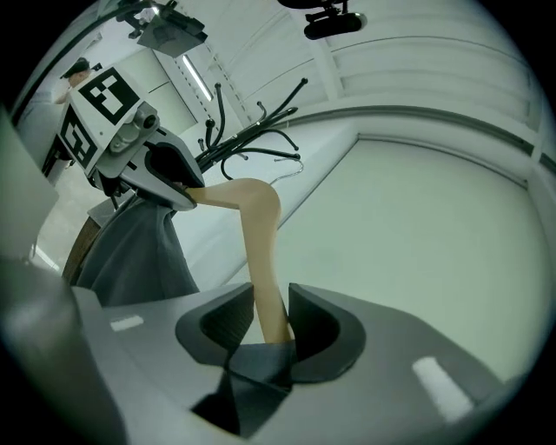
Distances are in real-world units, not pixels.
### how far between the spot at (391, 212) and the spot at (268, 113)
231.8 centimetres.

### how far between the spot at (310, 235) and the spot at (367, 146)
92.9 centimetres.

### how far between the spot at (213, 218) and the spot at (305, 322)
60.1 centimetres.

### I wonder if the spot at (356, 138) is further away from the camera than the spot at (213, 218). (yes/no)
Yes.

